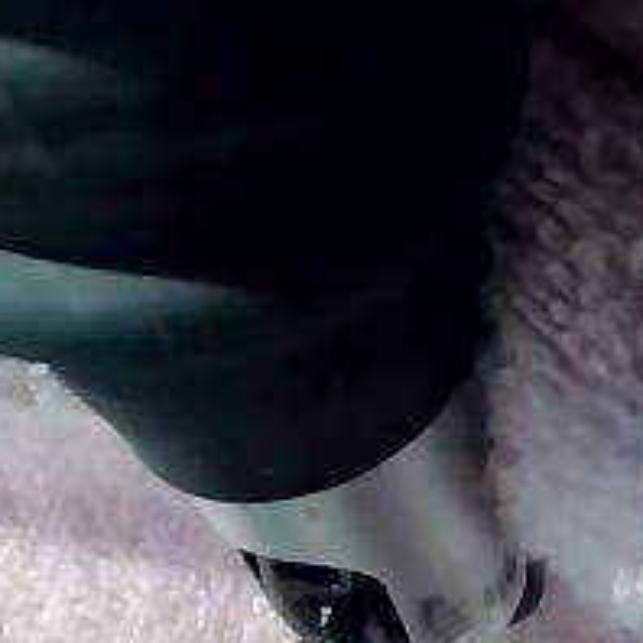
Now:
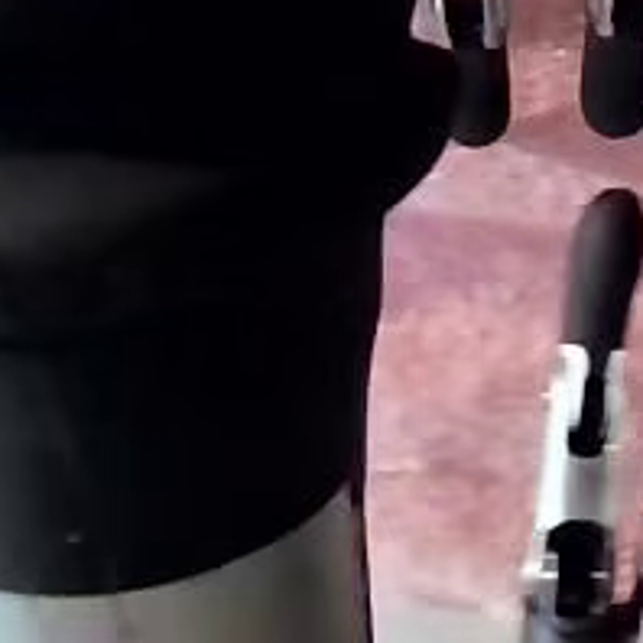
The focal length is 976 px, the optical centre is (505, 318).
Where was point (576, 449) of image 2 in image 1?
moved
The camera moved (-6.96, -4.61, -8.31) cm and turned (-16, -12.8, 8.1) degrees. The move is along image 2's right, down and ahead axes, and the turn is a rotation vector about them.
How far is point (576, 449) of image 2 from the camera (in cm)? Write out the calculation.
In image 1: it moved, so can't triangulate
Depth ~ 19.7 cm
